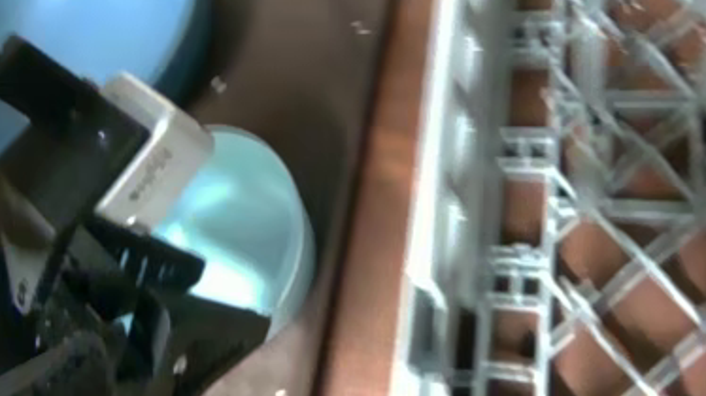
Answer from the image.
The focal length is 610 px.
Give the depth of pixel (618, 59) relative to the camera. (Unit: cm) 30.0 cm
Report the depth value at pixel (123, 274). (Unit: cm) 22.7 cm
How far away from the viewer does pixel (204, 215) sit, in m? 0.356 m
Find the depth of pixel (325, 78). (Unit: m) 0.369 m
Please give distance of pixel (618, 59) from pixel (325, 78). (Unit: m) 0.167 m
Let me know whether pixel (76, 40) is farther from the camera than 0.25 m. Yes
